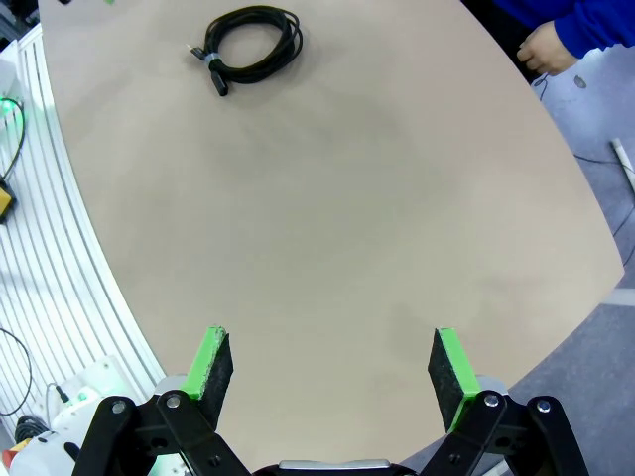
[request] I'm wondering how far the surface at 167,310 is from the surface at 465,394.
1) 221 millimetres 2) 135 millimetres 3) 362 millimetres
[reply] 3) 362 millimetres
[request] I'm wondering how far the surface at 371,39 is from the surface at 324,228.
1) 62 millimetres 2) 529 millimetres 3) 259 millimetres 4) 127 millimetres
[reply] 3) 259 millimetres
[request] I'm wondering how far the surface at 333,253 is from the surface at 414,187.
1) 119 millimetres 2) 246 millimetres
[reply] 1) 119 millimetres
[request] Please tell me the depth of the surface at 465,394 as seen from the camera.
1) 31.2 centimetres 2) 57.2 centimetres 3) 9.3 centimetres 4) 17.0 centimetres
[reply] 3) 9.3 centimetres
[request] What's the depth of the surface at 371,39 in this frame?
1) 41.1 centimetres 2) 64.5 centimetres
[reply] 1) 41.1 centimetres
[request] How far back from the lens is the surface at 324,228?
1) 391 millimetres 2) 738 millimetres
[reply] 1) 391 millimetres
